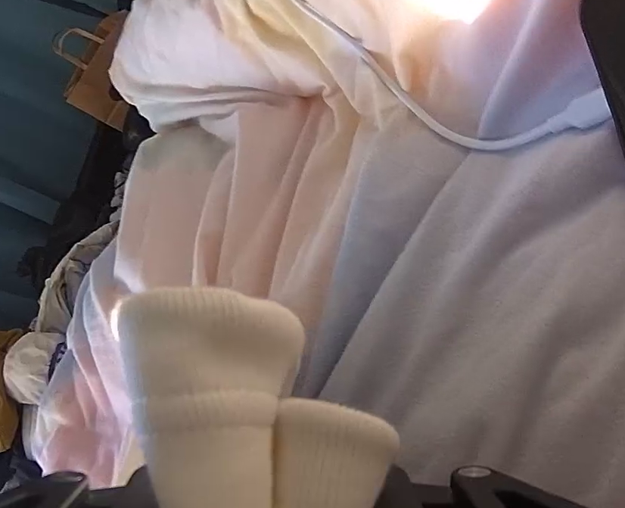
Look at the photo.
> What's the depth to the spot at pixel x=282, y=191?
301 mm
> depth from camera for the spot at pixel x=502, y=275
174 mm
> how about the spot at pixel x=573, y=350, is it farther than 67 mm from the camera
yes
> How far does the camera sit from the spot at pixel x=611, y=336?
135 mm
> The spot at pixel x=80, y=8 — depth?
1779 mm
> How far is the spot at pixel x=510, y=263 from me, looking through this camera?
173 mm
